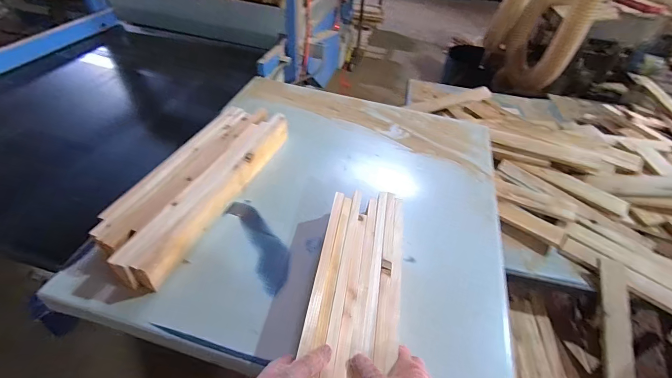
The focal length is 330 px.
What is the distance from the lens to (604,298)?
946mm

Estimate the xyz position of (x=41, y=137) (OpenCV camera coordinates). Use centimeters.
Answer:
(-95.8, -16.7, 108.1)

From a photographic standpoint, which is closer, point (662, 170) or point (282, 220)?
point (282, 220)

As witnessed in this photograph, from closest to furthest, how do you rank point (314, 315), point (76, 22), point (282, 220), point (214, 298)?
point (314, 315)
point (214, 298)
point (282, 220)
point (76, 22)

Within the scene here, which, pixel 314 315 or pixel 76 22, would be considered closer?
pixel 314 315

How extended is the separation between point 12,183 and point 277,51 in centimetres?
100.7

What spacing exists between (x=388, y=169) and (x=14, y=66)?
1365mm

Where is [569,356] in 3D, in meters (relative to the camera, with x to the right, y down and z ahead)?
(0.710, 0.510, 1.014)

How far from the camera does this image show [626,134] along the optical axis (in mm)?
1445

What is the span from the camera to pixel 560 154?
1185 mm

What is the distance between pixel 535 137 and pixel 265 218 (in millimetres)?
1090

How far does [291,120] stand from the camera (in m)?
0.99

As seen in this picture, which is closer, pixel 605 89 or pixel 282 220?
pixel 282 220

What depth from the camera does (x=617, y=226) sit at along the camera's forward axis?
106.0 centimetres

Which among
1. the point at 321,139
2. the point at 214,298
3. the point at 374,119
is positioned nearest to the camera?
the point at 214,298

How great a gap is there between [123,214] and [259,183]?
29.5 cm

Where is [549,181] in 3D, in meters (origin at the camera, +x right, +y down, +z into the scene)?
(0.756, -0.025, 1.179)

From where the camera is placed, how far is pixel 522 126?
4.340 ft

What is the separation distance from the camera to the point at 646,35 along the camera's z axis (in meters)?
1.69

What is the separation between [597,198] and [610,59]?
1.23 m

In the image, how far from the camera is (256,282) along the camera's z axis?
0.64 m

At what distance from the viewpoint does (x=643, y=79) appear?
1.87 m

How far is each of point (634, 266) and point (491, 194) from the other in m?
0.61
